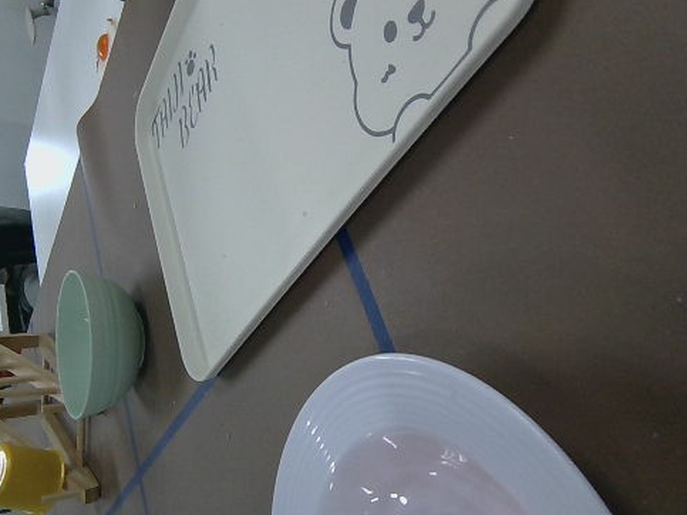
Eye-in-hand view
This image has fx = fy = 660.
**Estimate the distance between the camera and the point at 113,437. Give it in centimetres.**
68

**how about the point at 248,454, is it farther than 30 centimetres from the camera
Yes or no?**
Yes.

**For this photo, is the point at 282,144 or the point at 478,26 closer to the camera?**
point at 478,26

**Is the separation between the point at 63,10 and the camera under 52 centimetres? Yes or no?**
No.

